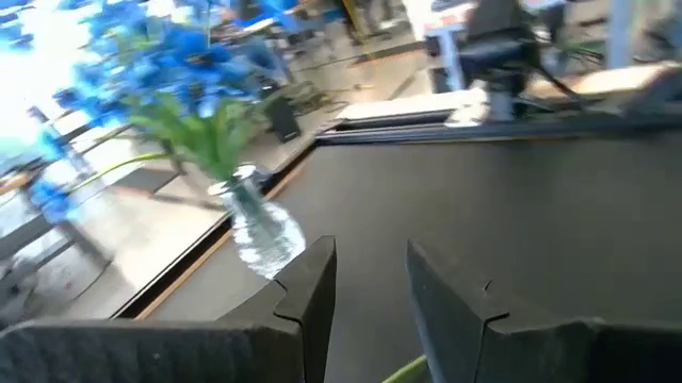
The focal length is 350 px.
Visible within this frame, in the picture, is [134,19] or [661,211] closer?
[134,19]

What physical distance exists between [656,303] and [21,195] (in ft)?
12.250

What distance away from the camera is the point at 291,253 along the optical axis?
1.356ft

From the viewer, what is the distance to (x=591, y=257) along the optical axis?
0.288 metres

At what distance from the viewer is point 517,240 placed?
13.05 inches

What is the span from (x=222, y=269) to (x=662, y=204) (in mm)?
495

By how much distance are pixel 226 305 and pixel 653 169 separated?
482mm

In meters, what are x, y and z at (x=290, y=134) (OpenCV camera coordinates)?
(-0.578, -0.654, 3.761)

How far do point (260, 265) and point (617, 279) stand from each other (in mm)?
340

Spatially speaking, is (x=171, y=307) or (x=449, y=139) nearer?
(x=171, y=307)

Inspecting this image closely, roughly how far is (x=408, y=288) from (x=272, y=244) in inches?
6.36

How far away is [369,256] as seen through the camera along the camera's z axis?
15.37 inches

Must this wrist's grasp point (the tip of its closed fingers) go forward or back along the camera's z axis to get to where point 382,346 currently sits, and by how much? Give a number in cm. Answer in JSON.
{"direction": "forward", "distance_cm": 18.4}

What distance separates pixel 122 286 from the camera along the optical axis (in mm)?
2516

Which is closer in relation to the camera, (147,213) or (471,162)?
(471,162)

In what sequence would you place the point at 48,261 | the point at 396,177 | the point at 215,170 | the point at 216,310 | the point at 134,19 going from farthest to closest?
1. the point at 48,261
2. the point at 396,177
3. the point at 216,310
4. the point at 215,170
5. the point at 134,19

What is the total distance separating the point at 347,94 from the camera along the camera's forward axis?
4303 millimetres

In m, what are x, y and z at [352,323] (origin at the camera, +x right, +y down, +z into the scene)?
(0.008, 0.122, 0.325)

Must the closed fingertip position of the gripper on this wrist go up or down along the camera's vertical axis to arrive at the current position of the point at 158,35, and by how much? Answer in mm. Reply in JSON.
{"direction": "up", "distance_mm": 129}

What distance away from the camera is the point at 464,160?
1.564ft

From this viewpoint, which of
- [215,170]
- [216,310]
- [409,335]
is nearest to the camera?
[409,335]

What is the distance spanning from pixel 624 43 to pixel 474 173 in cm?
122.4

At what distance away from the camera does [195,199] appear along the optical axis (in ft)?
11.088

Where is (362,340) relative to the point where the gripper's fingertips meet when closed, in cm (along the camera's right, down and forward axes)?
(0.7, 11.1, 19.6)

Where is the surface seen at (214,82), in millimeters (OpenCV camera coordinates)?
(-98, -85, 260)

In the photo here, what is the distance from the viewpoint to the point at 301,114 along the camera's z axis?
14.113ft

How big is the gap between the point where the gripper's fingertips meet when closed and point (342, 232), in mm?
338
